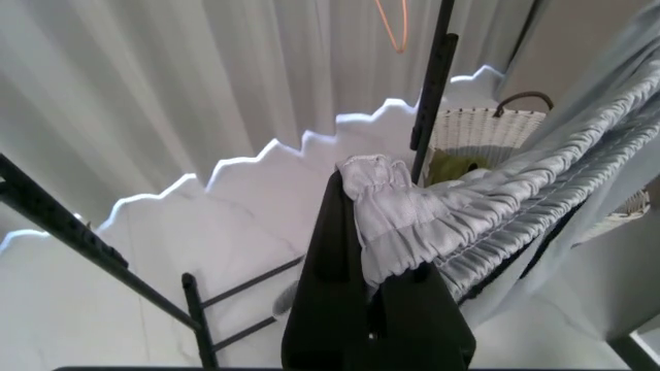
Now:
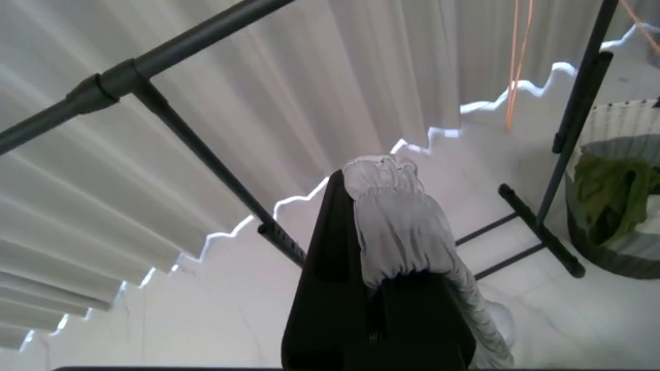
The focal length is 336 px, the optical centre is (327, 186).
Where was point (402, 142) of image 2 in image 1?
[275, 142]
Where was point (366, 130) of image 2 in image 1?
[234, 123]
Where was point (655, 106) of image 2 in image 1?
[494, 116]
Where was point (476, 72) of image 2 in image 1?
[353, 79]
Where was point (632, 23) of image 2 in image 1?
[482, 64]
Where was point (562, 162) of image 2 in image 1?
[419, 159]
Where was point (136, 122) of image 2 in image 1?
out of view
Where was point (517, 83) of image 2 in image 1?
[391, 101]
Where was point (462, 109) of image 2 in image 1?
[338, 118]
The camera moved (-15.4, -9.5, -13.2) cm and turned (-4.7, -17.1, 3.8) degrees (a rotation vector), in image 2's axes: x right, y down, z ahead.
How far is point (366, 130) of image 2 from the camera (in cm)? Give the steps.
In image 1: (234, 123)
Lens distortion: small
Without the rotation = (234, 123) rotated by (4.7, 17.1, -3.8) degrees = (331, 100)
Disparity in x = 331 − 366 = -35 px
Pixels from centre = 331 − 327 = 4 px
Depth = (focal length × move right − pixels from centre × move ahead) ÷ disparity = (336 × (-15.4) − 4 × (-13.2)) ÷ (-35) = (-5174.4 − (-52.8)) ÷ (-35) = -5121.6 ÷ (-35) = 146.3 cm
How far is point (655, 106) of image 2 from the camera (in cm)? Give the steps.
In image 1: (494, 116)
Lens distortion: small
Without the rotation = (494, 116) rotated by (4.7, 17.1, -3.8) degrees = (645, 48)
Disparity in y = 48 − 106 = -58 px
Pixels from centre = 48 − 186 = -138 px
Depth = (focal length × move down − pixels from centre × move ahead) ÷ disparity = (336 × (-9.5) − (-138) × (-13.2)) ÷ (-58) = (-3192 − 1821.6) ÷ (-58) = -5013.6 ÷ (-58) = 86.4 cm
